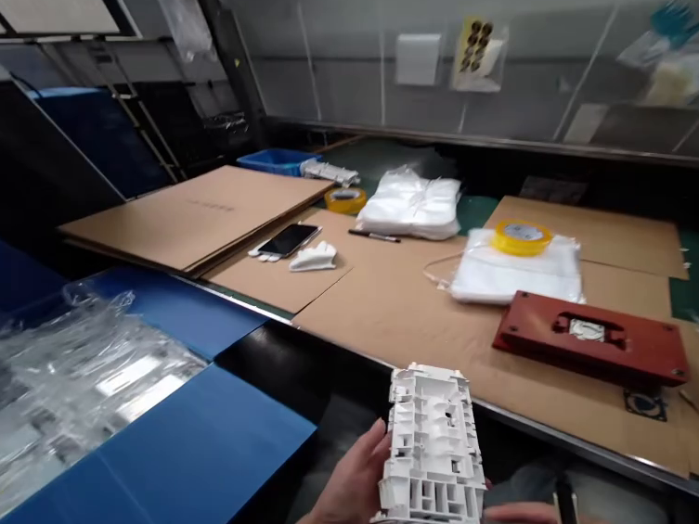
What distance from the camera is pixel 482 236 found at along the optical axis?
2.182 feet

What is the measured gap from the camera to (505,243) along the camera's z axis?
2.016ft

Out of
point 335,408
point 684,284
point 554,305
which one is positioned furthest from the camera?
point 335,408

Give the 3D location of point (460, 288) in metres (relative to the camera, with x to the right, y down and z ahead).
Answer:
(0.201, 0.063, 0.518)

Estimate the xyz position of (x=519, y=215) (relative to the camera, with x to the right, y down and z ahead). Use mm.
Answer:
(429, -154, 739)

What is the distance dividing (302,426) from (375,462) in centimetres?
13.8

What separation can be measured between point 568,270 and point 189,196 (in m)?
1.002

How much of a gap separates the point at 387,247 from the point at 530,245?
30.1 cm

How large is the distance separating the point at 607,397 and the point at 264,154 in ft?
4.162

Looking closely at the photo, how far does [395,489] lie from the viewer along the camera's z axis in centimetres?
20.4

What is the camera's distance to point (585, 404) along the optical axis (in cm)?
32.8

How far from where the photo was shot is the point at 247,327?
555 millimetres

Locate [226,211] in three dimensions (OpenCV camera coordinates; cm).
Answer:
(-32.5, -17.4, 85.9)

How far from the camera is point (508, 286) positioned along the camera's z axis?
51.3 cm

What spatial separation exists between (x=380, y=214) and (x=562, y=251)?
1.298ft

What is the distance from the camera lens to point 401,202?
0.704 metres

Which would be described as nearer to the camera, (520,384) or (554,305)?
(520,384)

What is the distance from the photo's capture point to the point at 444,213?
2.197 feet

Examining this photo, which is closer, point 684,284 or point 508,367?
point 508,367

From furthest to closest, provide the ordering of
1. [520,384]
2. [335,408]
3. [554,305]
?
[335,408] → [554,305] → [520,384]

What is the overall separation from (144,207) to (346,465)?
94.9 centimetres

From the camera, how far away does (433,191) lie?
2.454ft

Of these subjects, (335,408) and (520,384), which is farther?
(335,408)
